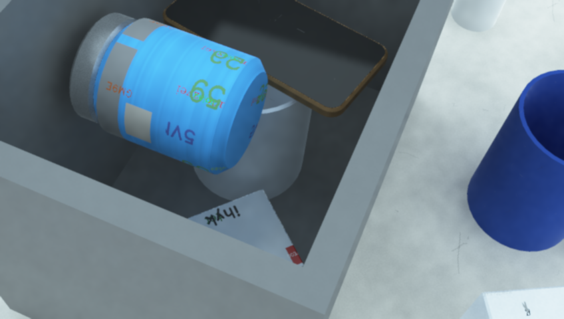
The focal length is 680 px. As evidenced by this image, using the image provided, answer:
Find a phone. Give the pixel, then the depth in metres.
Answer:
[288, 46], 0.433 metres

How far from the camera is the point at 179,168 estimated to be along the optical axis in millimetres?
524

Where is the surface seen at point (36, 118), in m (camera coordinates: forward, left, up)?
(0.373, 0.135, 0.022)

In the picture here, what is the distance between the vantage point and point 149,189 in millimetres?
512

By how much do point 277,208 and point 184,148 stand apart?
0.535 ft

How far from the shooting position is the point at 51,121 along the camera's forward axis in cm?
39.0

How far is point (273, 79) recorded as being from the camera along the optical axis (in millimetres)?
418

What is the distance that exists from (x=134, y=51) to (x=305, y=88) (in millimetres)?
109

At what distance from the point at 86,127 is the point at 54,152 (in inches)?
1.34

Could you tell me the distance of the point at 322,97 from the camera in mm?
410

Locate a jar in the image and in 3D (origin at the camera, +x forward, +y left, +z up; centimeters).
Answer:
[169,90], at (35.1, 5.8, 3.6)

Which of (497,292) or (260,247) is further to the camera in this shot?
(260,247)

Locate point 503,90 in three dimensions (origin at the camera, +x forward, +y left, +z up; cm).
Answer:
(59.2, -19.3, 6.1)

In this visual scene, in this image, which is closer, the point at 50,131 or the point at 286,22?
the point at 50,131

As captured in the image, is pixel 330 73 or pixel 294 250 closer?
pixel 330 73

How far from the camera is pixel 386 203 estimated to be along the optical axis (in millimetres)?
523

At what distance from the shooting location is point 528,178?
17.49 inches

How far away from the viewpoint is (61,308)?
397mm

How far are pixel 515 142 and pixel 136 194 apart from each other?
27.2 cm
